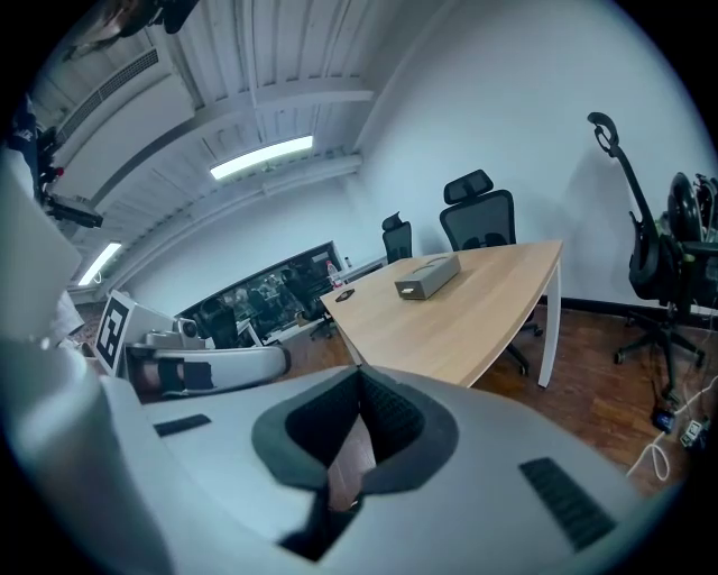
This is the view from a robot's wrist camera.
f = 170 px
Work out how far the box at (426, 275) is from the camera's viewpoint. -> Approximately 48.8 centimetres.
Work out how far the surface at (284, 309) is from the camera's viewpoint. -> Approximately 318.0 centimetres.
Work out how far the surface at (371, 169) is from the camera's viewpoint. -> Approximately 242.5 centimetres.
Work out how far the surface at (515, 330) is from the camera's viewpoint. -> Approximately 23.2 centimetres.
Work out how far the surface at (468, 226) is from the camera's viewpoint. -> Approximately 104.3 centimetres.
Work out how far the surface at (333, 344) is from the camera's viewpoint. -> Approximately 217.8 centimetres.
